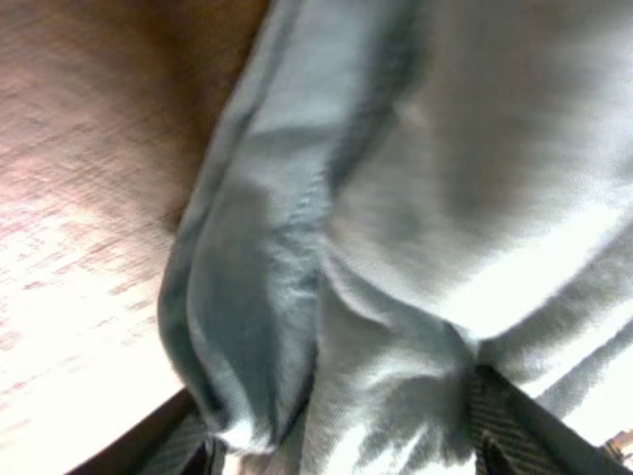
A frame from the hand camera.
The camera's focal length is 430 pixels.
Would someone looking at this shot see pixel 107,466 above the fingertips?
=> no
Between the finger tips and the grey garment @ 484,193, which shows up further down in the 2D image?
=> the finger tips
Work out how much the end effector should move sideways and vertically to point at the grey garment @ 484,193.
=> right 0.026 m, then up 0.044 m
